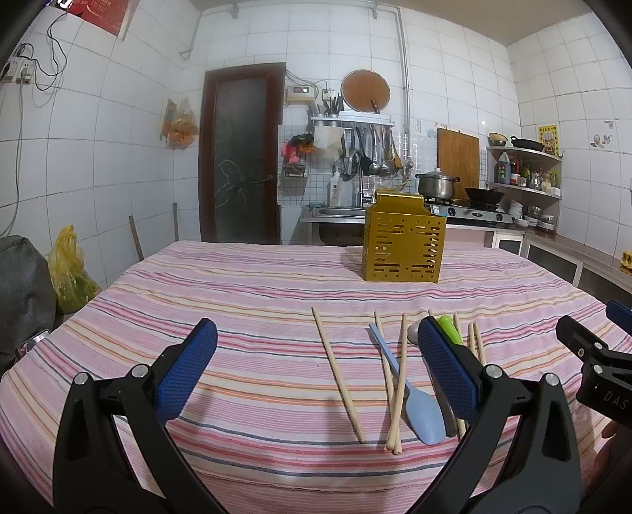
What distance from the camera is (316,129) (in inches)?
57.52

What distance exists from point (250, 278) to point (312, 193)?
1.381 m

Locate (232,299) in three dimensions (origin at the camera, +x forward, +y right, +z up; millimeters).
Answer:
(358, -128, -72)

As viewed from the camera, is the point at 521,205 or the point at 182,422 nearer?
the point at 182,422

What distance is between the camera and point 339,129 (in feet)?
4.955

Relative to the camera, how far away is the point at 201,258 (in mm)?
522

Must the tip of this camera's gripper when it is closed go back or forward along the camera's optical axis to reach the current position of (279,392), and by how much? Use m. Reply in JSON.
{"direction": "forward", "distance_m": 0.061}

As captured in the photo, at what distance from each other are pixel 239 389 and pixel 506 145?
2.414 m

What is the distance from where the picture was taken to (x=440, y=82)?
58.15 inches

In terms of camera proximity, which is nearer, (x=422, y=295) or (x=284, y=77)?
(x=422, y=295)

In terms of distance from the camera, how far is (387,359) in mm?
234

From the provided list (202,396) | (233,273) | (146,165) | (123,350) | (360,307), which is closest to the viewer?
(202,396)

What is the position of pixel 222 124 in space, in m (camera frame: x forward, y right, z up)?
(1.596, -0.713, 0.977)

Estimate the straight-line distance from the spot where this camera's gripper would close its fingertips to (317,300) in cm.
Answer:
24.2

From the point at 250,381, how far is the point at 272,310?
14.0cm

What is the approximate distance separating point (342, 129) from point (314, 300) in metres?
1.480

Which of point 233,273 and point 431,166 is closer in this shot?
point 233,273

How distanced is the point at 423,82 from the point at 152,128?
2095 millimetres

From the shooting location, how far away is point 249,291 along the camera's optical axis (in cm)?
38.8

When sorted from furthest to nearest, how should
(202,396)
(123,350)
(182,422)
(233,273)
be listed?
(233,273) > (123,350) > (202,396) > (182,422)

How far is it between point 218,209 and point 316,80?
1.250 m

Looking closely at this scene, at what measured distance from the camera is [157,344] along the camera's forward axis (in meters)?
0.231

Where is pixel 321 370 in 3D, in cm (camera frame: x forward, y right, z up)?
(22.4, 0.6, -11.8)

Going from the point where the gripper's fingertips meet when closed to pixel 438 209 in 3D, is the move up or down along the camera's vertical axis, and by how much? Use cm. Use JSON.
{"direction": "up", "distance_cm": 27.9}

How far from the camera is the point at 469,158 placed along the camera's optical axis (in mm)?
1634

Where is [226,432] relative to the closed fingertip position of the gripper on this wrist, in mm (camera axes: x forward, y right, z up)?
(10, -69, -104)

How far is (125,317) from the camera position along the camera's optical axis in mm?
259
